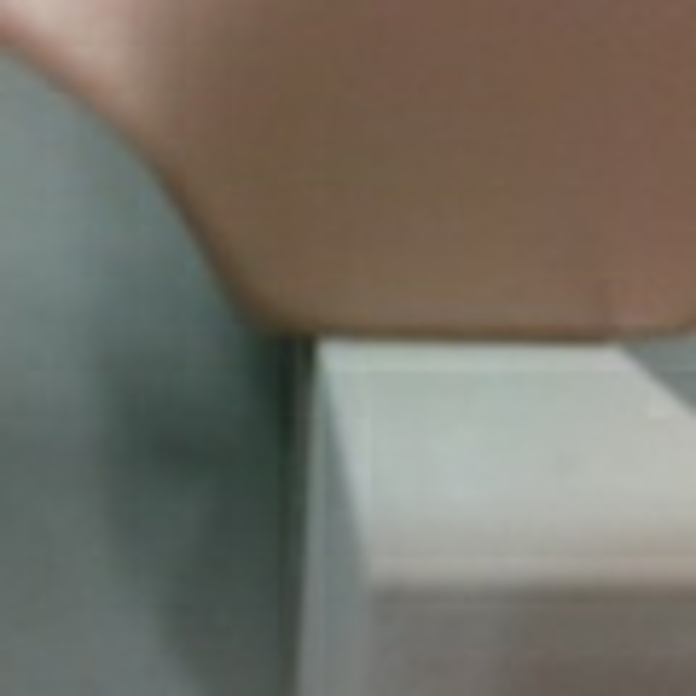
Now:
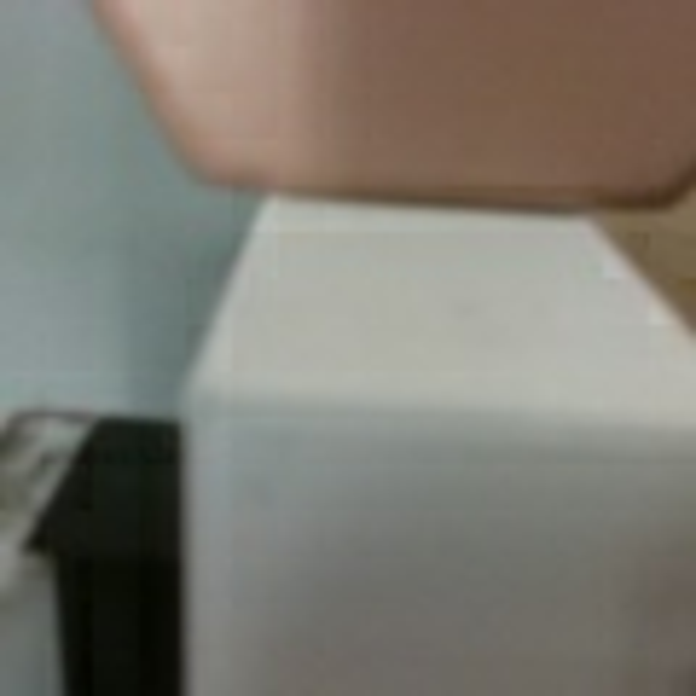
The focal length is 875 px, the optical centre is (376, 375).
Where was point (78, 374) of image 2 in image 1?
out of view
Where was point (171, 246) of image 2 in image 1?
out of view
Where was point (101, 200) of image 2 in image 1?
out of view
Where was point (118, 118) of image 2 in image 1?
out of view
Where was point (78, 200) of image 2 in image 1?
out of view
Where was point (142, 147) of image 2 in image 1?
out of view
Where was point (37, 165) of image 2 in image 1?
out of view
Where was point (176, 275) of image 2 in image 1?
out of view
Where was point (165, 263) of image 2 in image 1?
out of view
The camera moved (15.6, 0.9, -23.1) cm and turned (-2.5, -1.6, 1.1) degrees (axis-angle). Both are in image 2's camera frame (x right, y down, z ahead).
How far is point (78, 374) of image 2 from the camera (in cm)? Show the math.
Same point in image 1: out of view, so can't triangulate
Estimated depth ≈ 31.5 cm
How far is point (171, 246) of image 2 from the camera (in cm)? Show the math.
Same point in image 1: out of view, so can't triangulate
Estimated depth ≈ 30.0 cm
